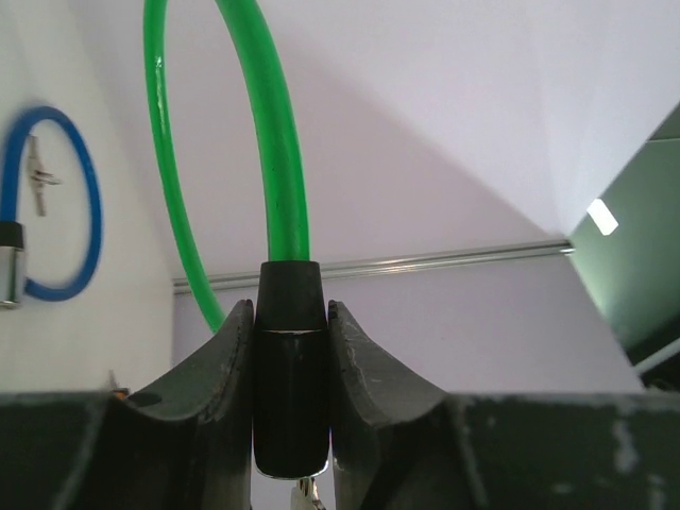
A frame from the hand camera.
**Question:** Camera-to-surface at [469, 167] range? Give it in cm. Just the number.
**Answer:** 87.0

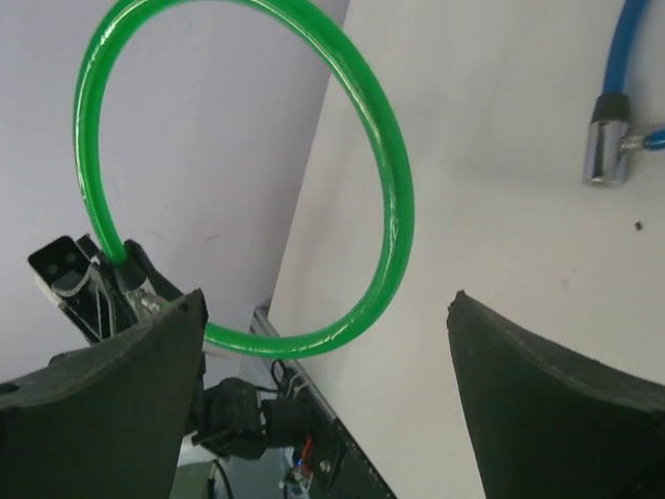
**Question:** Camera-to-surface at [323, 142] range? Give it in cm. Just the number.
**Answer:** 72.8

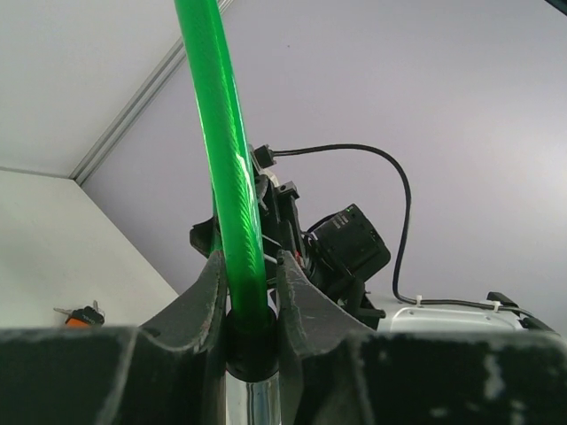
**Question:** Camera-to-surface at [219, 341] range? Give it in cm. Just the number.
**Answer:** 7.3

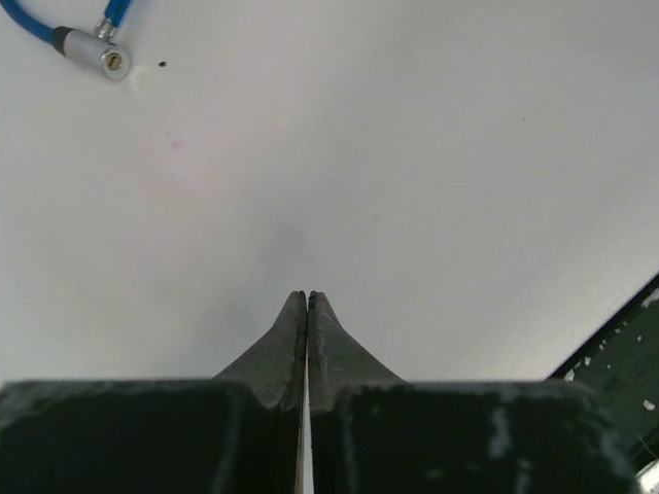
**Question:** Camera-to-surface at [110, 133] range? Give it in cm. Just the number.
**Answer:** 31.6

